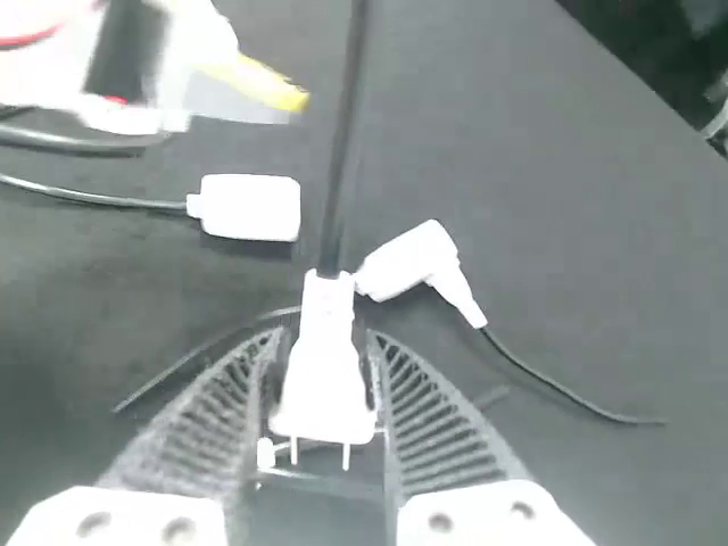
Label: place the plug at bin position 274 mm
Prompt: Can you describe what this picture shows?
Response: A gripper with ribbed grey fingers is around a white two-prong plug above a dark surface, with other white connectors and dark cables lying nearby.

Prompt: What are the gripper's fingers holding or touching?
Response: A white two-prong plug

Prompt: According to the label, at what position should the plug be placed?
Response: The plug should be placed at 274 mm.

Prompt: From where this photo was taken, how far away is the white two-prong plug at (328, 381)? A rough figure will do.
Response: around 0.12m

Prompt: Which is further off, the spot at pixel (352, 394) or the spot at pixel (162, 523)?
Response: the spot at pixel (352, 394)

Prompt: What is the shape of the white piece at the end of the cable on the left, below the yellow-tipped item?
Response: A rounded rectangle

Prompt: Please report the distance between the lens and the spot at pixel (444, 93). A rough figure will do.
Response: around 0.35m

